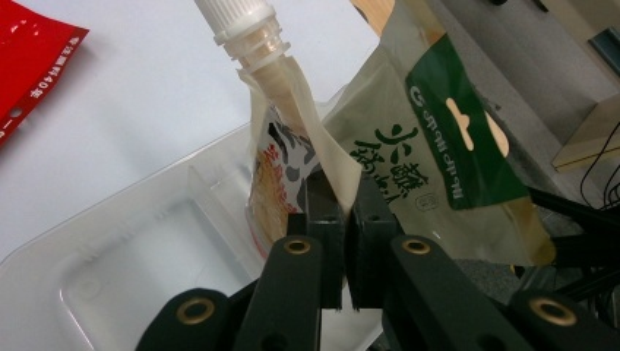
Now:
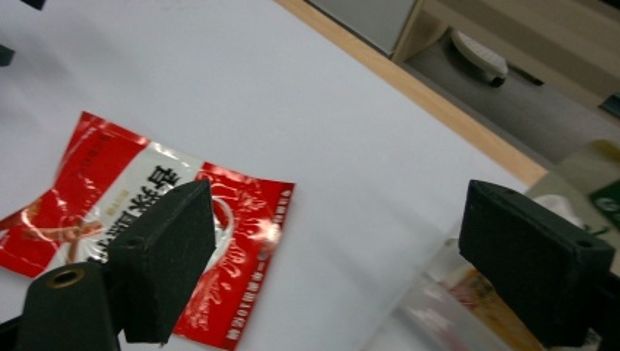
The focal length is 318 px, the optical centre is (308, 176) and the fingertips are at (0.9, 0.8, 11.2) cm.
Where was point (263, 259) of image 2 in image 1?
[16, 116]
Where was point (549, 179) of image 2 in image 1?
[377, 53]
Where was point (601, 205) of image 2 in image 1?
[413, 97]
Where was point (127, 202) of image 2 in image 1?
out of view
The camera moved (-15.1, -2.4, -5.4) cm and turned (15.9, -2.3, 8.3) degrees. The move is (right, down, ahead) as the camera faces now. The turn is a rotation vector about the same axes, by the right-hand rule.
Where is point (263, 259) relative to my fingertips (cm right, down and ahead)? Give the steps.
Same point in image 1: (16, 116)
Lens distortion: small
Corrected for the turn = (16, 116) rotated by (-15.9, 2.3, -8.3) degrees = (38, 246)
Shift in x = 38 - 263 = -225 px
Pixels from centre = 38 - 308 = -270 px
Depth = (focal length · move right - pixels from centre · move ahead) / shift = (318 · (-15.1) - (-270) · (-5.4)) / (-225) = (-4801.8 - 1458) / (-225) = -6259.8 / (-225) = 27.8 cm
Right of the camera = (x - centre x) · depth / focal length = (263 - 308) · 27.8 / 318 = -3.9 cm
Down from the camera = (y - centre y) · depth / focal length = (259 - 176) · 27.8 / 318 = 7.3 cm
Offset = (right, down, depth) - fingertips = (-3.9, 7.3, 27.8) - (0.9, 0.8, 11.2) = (-4.8, 6.5, 16.6) cm
Would closing now pinch that exact spot? no
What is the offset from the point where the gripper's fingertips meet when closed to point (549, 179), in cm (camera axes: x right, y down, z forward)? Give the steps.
Same point in image 1: (377, 53)
Lens distortion: small
Corrected for the turn = (377, 53) rotated by (-15.9, 2.3, -8.3) degrees = (374, 137)
Shift in x = 374 - 549 = -175 px
Pixels from centre = 374 - 308 = 66 px
Depth = (focal length · move right - pixels from centre · move ahead) / shift = (318 · (-15.1) - 66 · (-5.4)) / (-175) = (-4801.8 - (-356.4)) / (-175) = -4445.4 / (-175) = 25.4 cm
Right of the camera ≈ 19.4 cm
Down from the camera ≈ 0.3 cm
Offset = (right, down, depth) - fingertips = (19.4, 0.3, 25.4) - (0.9, 0.8, 11.2) = (18.5, -0.5, 14.2) cm
Would closing now pinch that exact spot? no
